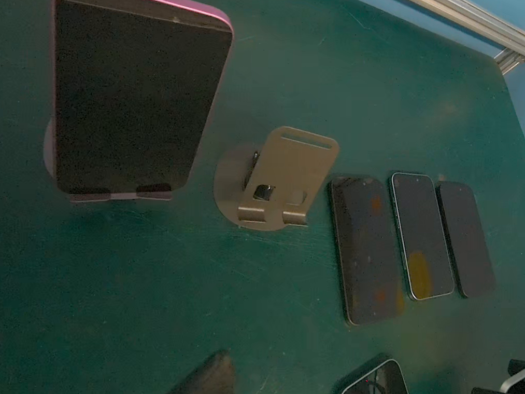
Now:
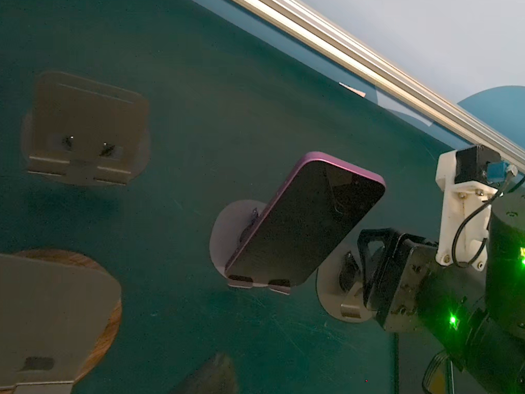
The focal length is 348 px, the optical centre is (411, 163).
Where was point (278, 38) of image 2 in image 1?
out of view
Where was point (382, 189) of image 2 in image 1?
[226, 30]
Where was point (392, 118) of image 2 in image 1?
out of view
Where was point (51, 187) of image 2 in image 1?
out of view
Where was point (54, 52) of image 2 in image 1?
out of view
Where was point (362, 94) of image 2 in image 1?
out of view
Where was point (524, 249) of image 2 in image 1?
moved
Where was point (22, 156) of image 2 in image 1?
out of view
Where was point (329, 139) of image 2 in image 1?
hidden
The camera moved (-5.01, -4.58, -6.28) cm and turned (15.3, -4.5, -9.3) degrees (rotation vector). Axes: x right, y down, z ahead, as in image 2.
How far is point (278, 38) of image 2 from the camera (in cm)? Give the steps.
Same point in image 1: out of view, so can't triangulate
Estimated depth ≈ 47.8 cm
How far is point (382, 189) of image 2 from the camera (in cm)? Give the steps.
Same point in image 1: (226, 30)
Lens distortion: small, but non-square pixels can throw off triangulation
Estimated depth ≈ 26.2 cm
